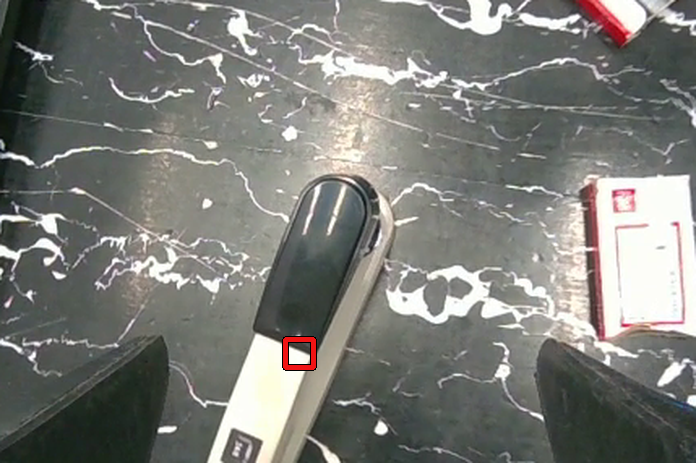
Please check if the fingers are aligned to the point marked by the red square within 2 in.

No.

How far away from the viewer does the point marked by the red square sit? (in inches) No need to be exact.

Estimated at 9 in.

